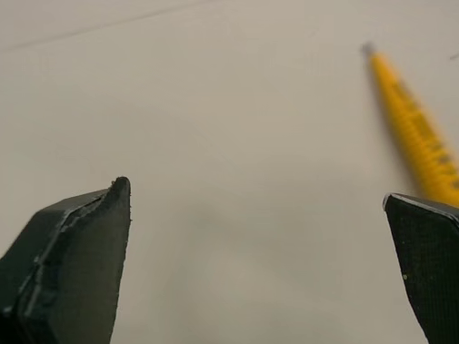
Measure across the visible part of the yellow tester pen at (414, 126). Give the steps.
Actual size ≈ 2.0 cm
Opposite edges: (397, 137), (428, 119)
Size in pixels = √((428 − 397)² + (137 − 119)²) = 36 px
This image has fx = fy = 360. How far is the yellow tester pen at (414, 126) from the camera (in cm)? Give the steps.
Depth = focal length × actual size / size in pixels = 360 × 2.0 / 36 = 20.0 cm
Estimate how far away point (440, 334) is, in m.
0.075
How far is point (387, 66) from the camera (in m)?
0.241
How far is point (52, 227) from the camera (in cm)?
6.4
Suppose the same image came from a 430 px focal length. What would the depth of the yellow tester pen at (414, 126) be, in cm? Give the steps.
Depth = focal length × actual size / size in pixels = 430 × 2.0 / 36 = 23.9 cm
